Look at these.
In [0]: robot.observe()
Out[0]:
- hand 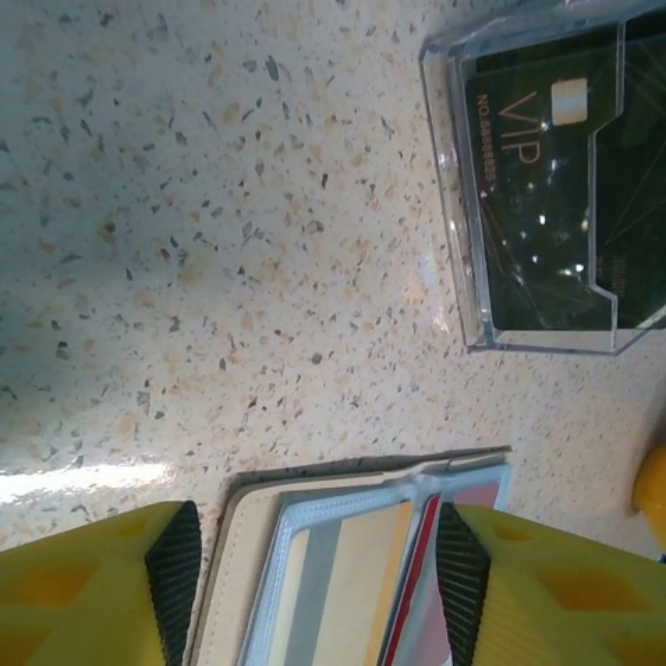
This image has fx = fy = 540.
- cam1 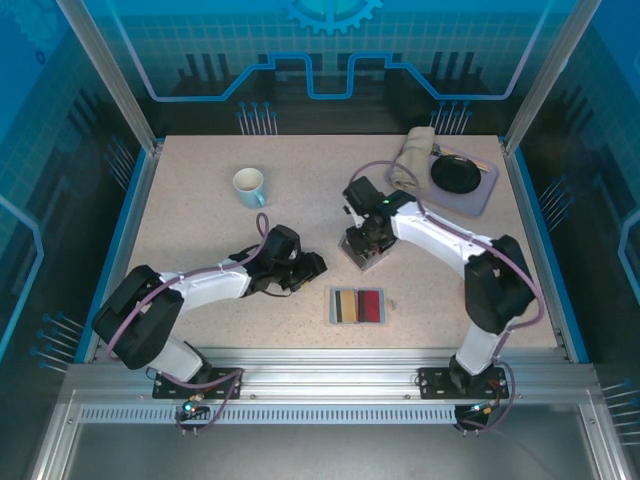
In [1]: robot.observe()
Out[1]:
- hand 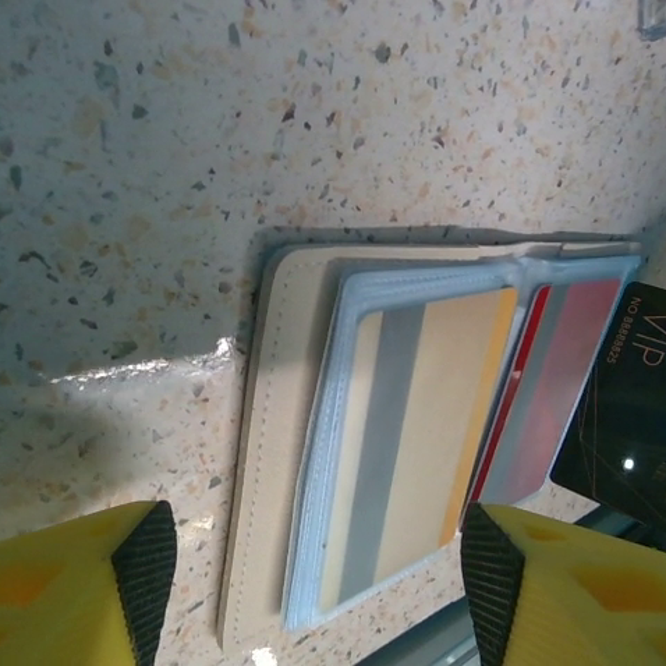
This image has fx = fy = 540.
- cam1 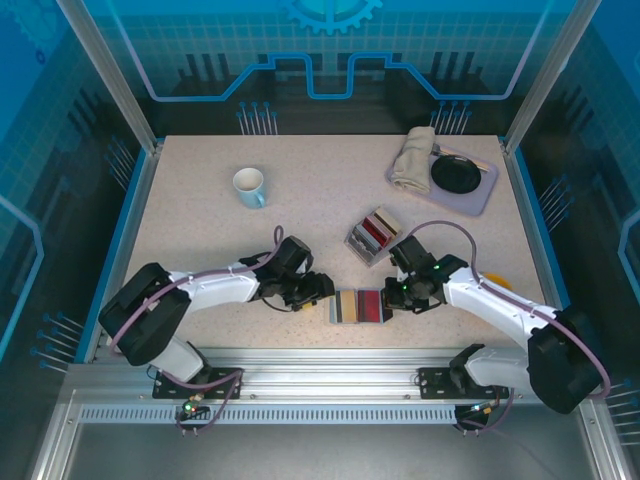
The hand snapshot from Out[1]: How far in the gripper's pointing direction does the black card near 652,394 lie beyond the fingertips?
9.3 centimeters.
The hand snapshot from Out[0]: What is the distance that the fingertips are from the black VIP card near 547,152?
12.2 centimeters.
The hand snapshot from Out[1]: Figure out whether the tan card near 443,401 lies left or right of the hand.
Right.
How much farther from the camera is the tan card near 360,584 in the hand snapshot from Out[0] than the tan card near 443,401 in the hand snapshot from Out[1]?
3.8 centimeters.
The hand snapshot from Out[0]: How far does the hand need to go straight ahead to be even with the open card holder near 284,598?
3.6 centimeters.
